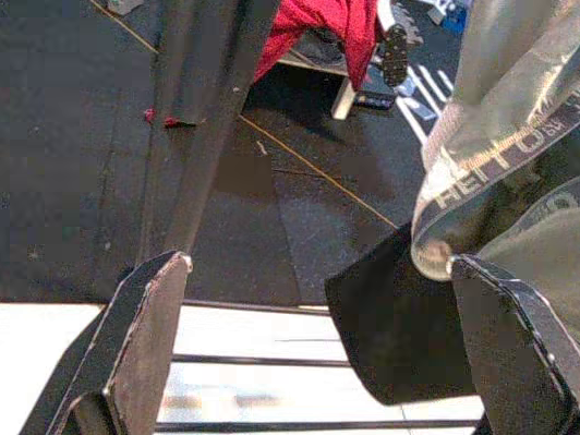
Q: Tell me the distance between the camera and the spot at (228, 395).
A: 0.817 metres
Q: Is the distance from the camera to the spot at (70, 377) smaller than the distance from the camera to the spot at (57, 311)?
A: Yes
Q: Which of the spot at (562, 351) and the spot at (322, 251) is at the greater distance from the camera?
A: The spot at (322, 251)
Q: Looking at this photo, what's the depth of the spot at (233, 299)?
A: 0.944 metres
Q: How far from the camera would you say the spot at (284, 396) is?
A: 0.848 metres
